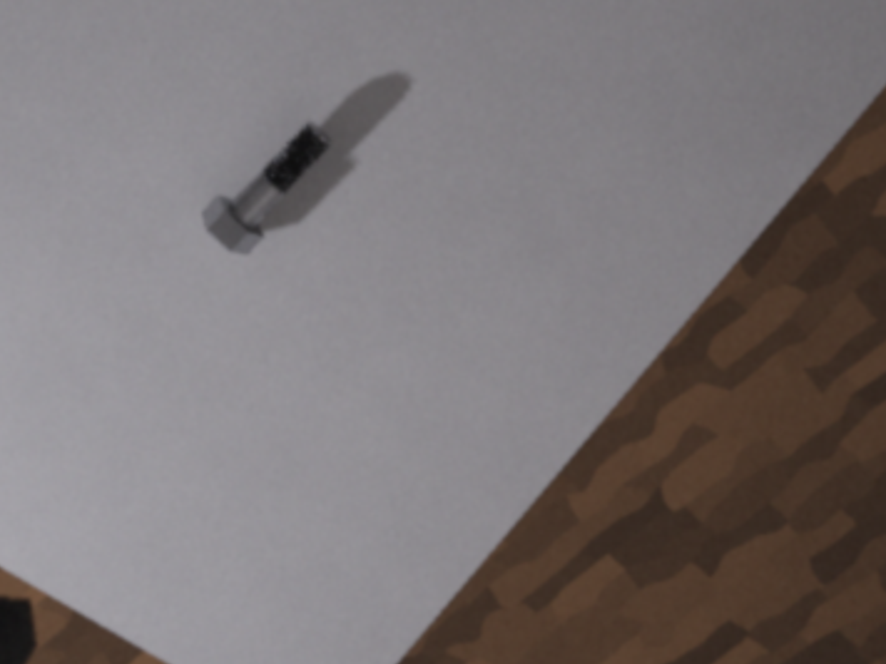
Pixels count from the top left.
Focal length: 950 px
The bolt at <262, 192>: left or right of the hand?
Left

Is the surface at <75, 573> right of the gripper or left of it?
Left

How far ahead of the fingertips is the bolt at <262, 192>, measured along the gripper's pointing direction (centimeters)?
23.7 centimeters

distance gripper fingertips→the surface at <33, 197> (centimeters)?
29.0 centimeters

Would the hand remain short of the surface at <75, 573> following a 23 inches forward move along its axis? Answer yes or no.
No

